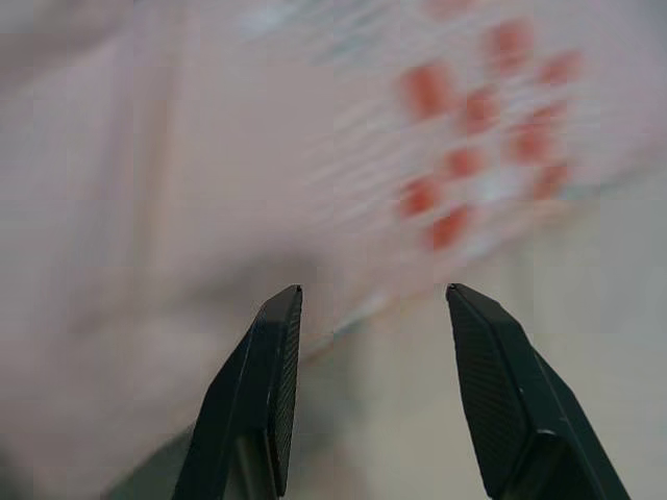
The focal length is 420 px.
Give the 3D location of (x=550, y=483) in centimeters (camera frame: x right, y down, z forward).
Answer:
(3.5, 4.0, 6.7)

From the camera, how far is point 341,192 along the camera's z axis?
19.8 cm

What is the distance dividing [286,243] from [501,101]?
0.487ft

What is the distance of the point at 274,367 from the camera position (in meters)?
0.077

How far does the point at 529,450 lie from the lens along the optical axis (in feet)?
0.221

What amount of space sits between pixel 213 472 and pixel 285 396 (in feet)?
0.070

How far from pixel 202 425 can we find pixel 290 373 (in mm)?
23

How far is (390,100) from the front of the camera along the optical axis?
206 millimetres

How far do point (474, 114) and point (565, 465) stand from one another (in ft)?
0.648

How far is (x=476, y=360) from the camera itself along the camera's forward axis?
0.088 meters

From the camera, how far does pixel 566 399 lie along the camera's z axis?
0.070m

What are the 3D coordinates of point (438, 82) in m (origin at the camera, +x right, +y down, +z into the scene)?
(0.054, -0.084, 0.219)

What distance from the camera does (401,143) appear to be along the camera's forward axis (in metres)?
0.209

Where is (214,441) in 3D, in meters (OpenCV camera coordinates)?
(-0.019, 0.031, 0.065)

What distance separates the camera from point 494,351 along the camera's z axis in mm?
80

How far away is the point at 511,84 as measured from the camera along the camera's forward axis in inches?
9.33

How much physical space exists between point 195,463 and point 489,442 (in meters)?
0.055
